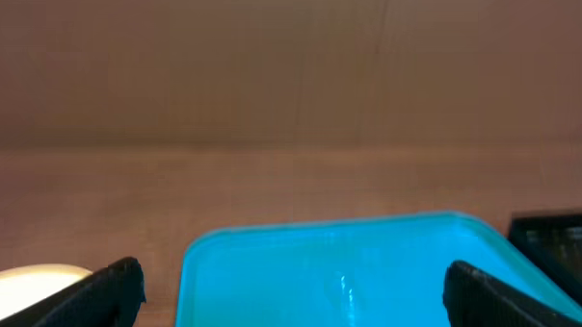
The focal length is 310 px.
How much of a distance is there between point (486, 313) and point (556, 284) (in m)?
0.394

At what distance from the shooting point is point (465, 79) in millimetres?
664

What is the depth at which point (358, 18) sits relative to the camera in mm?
559

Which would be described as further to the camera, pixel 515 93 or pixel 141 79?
pixel 515 93

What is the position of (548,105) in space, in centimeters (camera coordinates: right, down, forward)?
(62.3, -14.1, 74.2)

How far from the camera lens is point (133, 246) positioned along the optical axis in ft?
1.252

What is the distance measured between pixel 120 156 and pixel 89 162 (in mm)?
51

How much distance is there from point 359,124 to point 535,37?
406 mm

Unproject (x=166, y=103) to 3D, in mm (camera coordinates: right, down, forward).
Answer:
(-230, -111, 578)

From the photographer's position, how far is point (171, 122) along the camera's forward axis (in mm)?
598

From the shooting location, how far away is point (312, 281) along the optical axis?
0.350 metres

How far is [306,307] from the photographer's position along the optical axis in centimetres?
32.1

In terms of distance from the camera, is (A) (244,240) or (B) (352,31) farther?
(B) (352,31)

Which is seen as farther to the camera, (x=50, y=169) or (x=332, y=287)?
(x=50, y=169)

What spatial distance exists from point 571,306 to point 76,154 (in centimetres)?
75.2

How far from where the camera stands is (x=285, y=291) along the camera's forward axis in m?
0.336

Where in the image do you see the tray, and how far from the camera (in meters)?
(340, 278), 0.357 meters

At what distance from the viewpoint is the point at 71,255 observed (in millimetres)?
363
